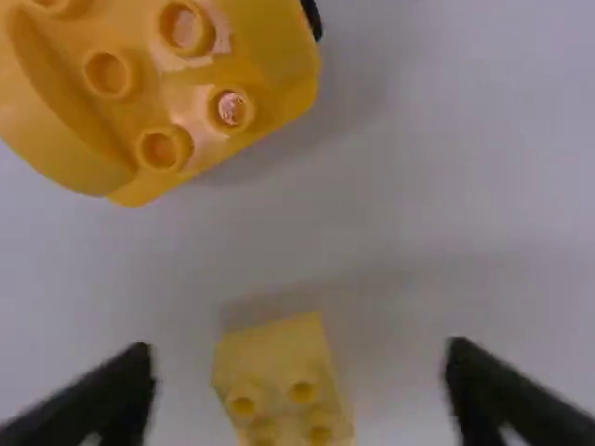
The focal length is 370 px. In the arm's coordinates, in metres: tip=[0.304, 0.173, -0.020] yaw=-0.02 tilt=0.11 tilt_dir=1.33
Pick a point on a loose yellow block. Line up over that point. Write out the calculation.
Loose yellow block: pixel (278, 358)
Where the gripper would land: (301, 360)
Offset right in the picture ≈ -0.006 m
Offset up in the picture ≈ 0.000 m
Picture right, in the arm's axes = (cos(yaw), sin(yaw)) = (cos(-0.02), sin(-0.02)) = (1.000, -0.020)
Picture up, in the arm's axes = (-sin(yaw), cos(yaw)) = (0.020, 1.000)
Move = offset right × picture right + offset up × picture up = -0.006 × (1.000, -0.020) + 0.000 × (0.020, 1.000) = (-0.006, 0.000) m
Target = tip + move = (0.304, 0.173) + (-0.006, 0.000) = (0.298, 0.173) m
Distance to move = √((-0.006)² + 0.000²) = 0.006 m
Lined up already (within 0.02 m)? 0.006 < 0.02, so yes
